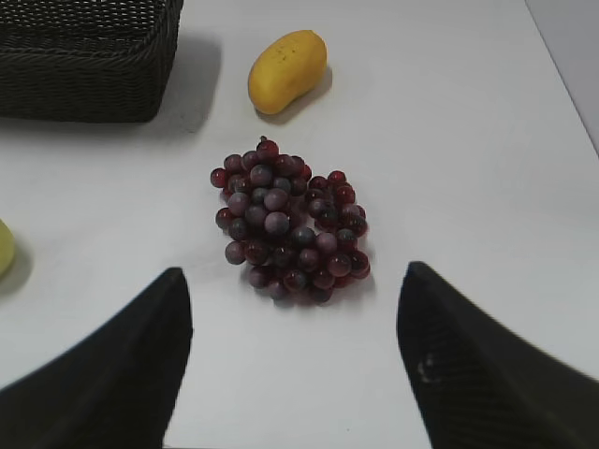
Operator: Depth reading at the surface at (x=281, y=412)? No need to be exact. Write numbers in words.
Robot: twelve inches
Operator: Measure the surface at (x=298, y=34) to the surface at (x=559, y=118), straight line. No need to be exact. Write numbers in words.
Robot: eleven inches
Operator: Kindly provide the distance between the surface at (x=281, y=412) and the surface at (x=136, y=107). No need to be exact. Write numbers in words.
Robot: twelve inches
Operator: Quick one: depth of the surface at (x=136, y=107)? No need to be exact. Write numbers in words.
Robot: eighteen inches
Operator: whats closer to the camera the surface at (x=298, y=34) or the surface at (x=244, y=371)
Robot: the surface at (x=244, y=371)
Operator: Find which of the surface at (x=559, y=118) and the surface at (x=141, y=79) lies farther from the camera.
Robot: the surface at (x=559, y=118)
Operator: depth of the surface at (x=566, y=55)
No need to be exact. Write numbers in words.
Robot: twenty-one inches
